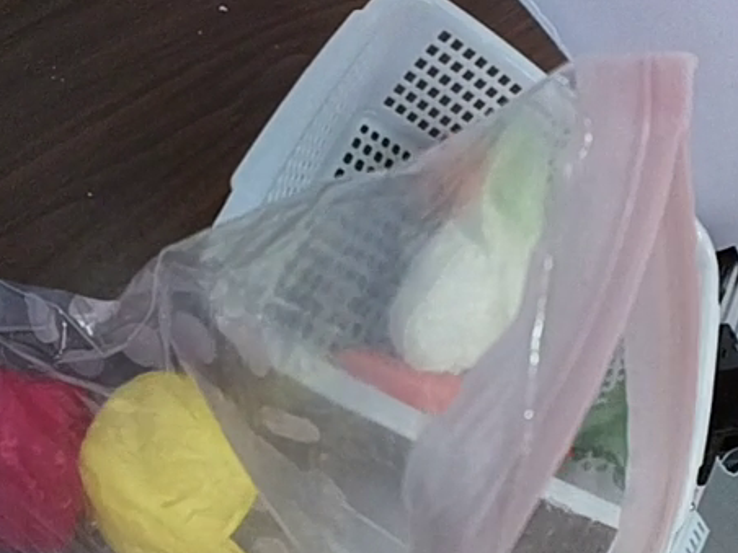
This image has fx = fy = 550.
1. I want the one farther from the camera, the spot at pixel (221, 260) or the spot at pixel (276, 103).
the spot at pixel (276, 103)
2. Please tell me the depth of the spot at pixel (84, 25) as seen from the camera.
around 0.333 m
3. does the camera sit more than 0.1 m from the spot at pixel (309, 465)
yes
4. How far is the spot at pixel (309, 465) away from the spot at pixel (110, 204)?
around 0.200 m
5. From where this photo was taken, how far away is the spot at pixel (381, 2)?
around 0.308 m
